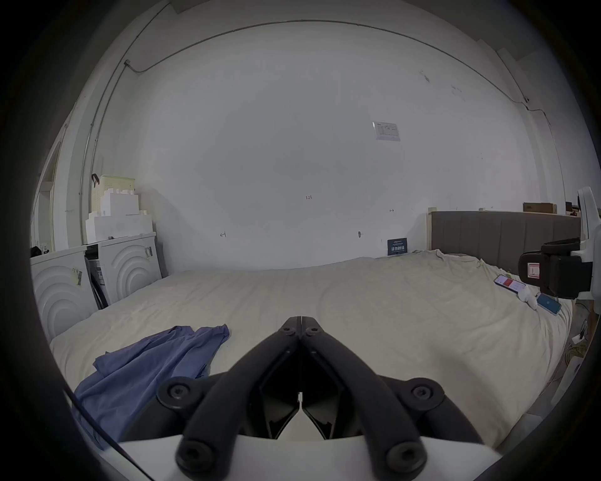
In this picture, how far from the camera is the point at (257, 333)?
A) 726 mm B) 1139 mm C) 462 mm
C)
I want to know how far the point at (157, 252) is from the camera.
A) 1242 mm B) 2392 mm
A)
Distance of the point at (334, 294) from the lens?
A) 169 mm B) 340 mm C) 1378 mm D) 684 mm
D)
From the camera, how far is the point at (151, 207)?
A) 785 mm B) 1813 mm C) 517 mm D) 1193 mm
D)
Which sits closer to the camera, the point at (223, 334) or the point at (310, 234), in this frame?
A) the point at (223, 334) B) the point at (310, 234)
A)
